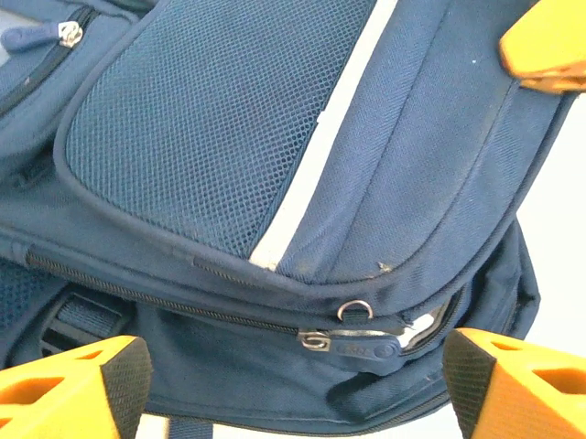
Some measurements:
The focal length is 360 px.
depth from camera for the spot at pixel (40, 44)
No need to be exact. Say it as you would aloud. -> nineteen centimetres
depth from camera for the spot at pixel (62, 364)
No need to be exact. Say it as you would aloud. -> seven centimetres
depth from camera for the spot at pixel (15, 298)
No need to be exact. Say it as you would aloud. -> seventeen centimetres
depth from camera for the spot at pixel (554, 391)
No need to be exact. Say it as you would aloud. -> six centimetres
depth from camera for the spot at pixel (19, 18)
No need to be exact. Say it as you would aloud. -> twenty centimetres
depth from camera for the spot at pixel (25, 68)
No need to be exact. Say it as you would aloud. -> nineteen centimetres
